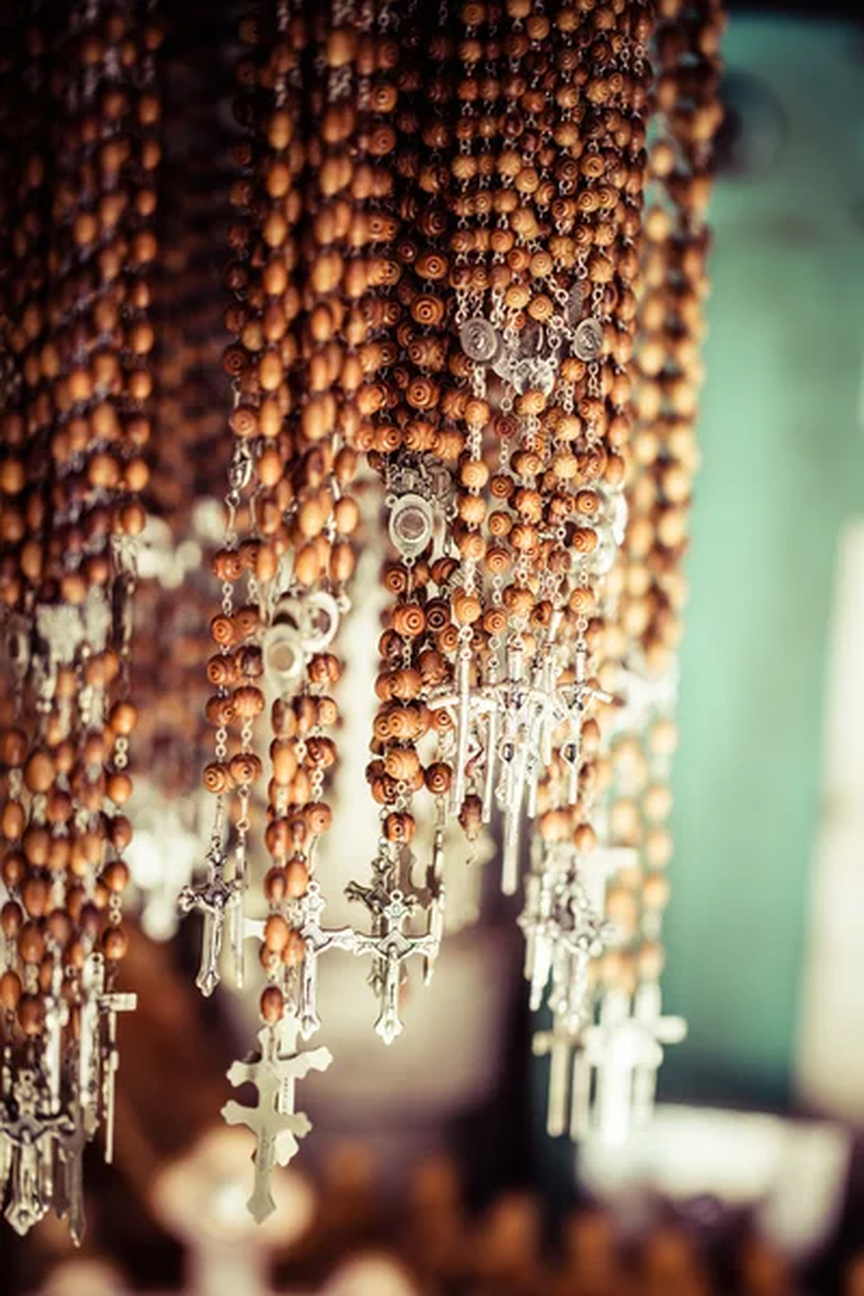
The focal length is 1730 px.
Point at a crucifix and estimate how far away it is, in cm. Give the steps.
Location: (273, 1104)
Edge pixels: (258, 1221), (288, 1016)
Size in the image = √((288 - 258)² + (1221 - 1016)²) = 207 px
True size ≈ 4.4 cm
Depth = focal length · true size / size in the image = 1730 · 4.4 / 207 = 36.8 cm
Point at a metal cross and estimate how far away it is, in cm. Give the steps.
Location: (96, 1050)
Edge pixels: (100, 955), (106, 1158)
Size in the image = √((106 - 100)² + (1158 - 955)²) = 203 px
True size ≈ 4.3 cm
Depth = focal length · true size / size in the image = 1730 · 4.3 / 203 = 36.6 cm
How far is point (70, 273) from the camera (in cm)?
36.0
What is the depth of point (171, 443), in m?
0.450
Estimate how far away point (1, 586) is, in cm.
36.7
